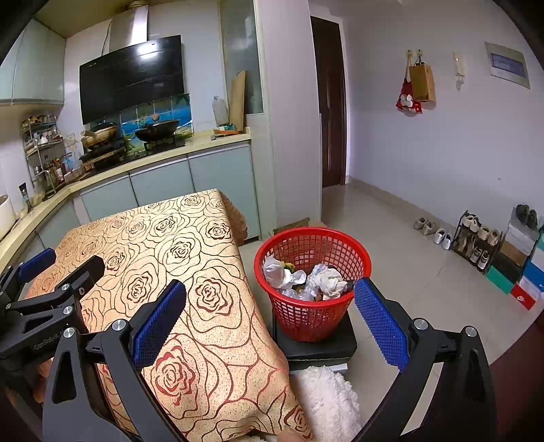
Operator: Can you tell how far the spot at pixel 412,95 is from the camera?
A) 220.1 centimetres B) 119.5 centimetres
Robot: B
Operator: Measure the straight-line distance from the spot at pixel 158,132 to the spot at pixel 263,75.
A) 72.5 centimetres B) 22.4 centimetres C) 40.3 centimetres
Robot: A
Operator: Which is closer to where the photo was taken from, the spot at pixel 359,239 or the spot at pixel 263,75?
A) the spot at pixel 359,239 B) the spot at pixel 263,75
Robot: B
